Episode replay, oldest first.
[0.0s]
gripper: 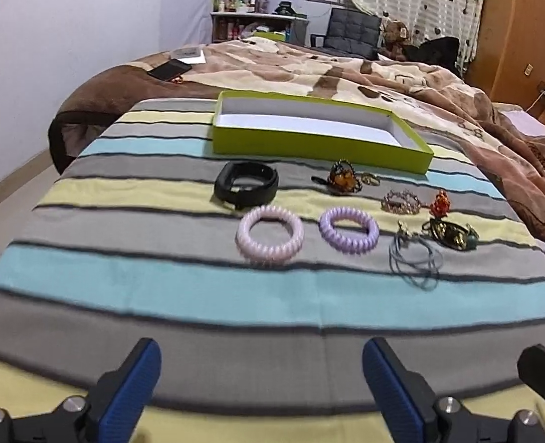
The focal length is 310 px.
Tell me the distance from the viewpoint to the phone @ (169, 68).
83.9 cm
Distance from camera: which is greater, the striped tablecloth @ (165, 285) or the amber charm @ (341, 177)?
the amber charm
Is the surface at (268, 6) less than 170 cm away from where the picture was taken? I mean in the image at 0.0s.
nope
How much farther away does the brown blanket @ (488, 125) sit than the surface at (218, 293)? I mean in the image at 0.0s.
78.9 cm
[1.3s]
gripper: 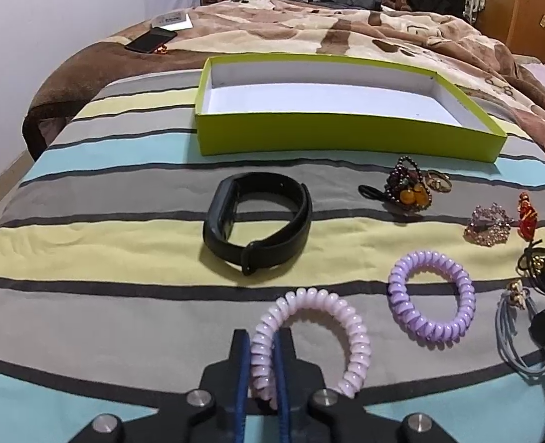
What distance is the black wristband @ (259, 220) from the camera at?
17.1 cm
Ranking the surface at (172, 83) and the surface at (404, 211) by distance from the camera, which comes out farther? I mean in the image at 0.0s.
the surface at (172, 83)
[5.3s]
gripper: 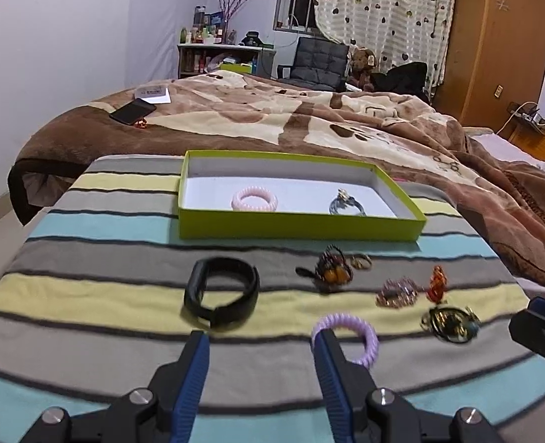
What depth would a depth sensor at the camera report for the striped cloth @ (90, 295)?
20.3 cm
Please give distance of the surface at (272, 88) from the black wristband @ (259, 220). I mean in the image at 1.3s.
19.3 cm
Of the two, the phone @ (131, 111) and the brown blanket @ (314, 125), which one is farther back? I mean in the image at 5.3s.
the brown blanket
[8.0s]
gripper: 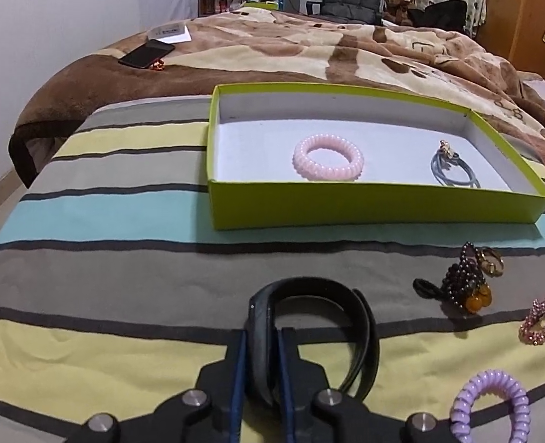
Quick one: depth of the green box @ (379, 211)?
17.0 cm
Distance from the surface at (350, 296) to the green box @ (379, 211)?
6.2 cm
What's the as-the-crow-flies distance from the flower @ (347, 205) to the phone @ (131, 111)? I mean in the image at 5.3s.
70.5 cm
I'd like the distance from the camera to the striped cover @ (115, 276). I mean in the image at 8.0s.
14.1 cm
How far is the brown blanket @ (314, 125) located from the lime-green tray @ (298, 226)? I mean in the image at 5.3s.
69.4 cm
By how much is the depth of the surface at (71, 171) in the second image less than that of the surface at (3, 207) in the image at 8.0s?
74.2 cm
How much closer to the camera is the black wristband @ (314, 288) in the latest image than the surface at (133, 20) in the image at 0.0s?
132.5 cm
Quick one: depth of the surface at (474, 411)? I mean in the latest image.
9.6 cm
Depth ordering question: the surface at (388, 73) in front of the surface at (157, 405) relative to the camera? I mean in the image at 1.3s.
nope
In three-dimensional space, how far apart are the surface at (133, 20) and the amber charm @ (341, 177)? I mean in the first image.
191.6 cm
